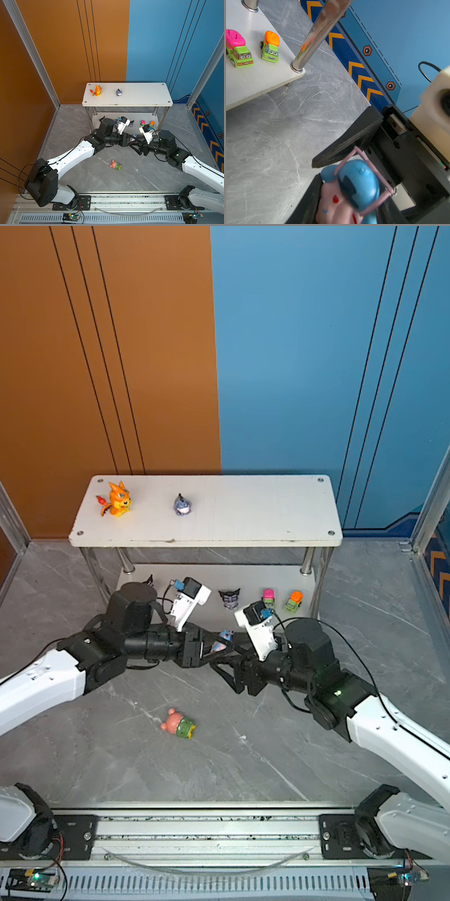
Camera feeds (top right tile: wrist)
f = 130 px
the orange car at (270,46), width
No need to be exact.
~3 centimetres

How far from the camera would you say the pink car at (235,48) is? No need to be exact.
~20 centimetres

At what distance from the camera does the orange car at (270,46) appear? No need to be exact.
~25 centimetres

